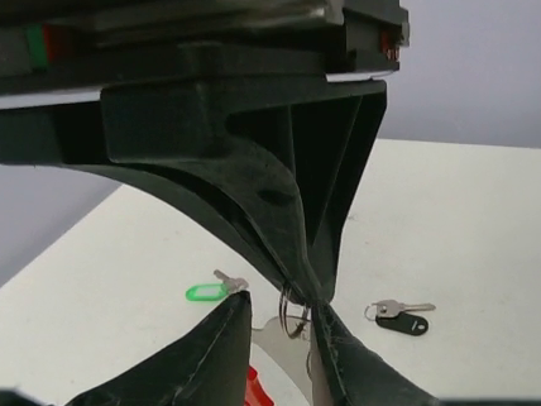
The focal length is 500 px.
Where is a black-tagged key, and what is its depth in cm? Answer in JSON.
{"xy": [411, 324], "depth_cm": 44.7}
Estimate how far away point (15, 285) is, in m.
0.619
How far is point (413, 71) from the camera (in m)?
0.677
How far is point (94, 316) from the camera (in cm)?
54.6
